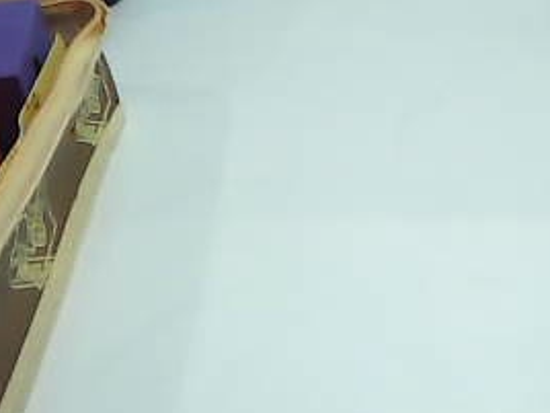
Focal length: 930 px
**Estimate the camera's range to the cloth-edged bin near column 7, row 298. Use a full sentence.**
The estimated depth of the cloth-edged bin near column 7, row 298 from the camera is 0.265 meters.

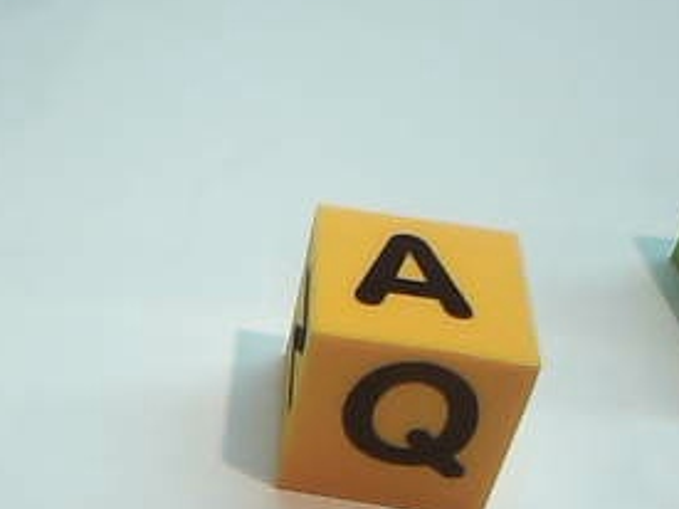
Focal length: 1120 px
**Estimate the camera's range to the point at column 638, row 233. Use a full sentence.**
The estimated depth of the point at column 638, row 233 from the camera is 0.390 meters.

